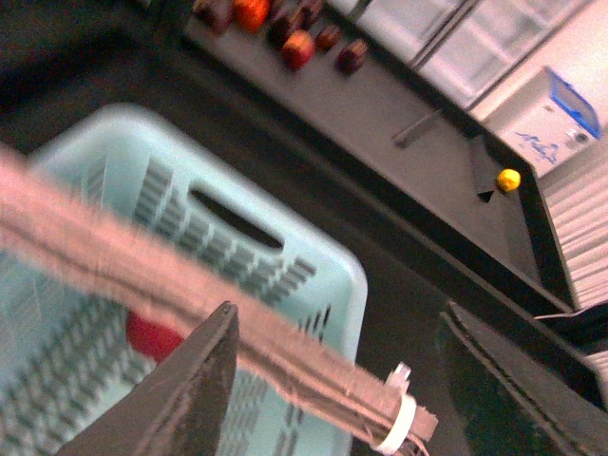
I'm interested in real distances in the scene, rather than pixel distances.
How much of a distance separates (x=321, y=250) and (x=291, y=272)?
4.5cm

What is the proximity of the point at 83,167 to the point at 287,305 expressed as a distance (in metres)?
0.239

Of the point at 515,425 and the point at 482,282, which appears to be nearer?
the point at 515,425

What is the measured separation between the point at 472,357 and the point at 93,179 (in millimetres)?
327

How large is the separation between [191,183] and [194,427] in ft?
1.027

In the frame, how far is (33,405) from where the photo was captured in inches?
13.13

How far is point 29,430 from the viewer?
1.063 ft

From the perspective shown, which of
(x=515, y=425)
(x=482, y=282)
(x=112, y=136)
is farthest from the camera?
(x=482, y=282)

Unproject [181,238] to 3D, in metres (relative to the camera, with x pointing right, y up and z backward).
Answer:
(-0.129, -0.006, -0.402)

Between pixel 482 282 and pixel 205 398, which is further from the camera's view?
pixel 482 282

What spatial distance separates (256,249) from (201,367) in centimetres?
32.0

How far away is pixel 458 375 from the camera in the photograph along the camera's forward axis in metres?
0.087

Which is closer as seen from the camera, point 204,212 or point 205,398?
point 205,398

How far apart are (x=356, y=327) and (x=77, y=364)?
0.902 feet

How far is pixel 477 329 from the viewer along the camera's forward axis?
0.085 metres

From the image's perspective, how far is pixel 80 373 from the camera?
36.6 cm

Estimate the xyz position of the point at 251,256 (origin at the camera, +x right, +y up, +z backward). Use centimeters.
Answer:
(-5.5, -2.5, -39.6)

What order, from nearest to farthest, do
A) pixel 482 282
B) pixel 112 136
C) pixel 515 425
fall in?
1. pixel 515 425
2. pixel 112 136
3. pixel 482 282

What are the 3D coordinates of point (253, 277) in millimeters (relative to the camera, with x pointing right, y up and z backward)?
(-55, -49, -412)

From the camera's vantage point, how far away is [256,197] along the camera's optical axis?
1.169ft

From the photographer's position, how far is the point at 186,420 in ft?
0.214

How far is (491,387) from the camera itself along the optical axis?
0.074 meters

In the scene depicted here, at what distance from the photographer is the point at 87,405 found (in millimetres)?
357
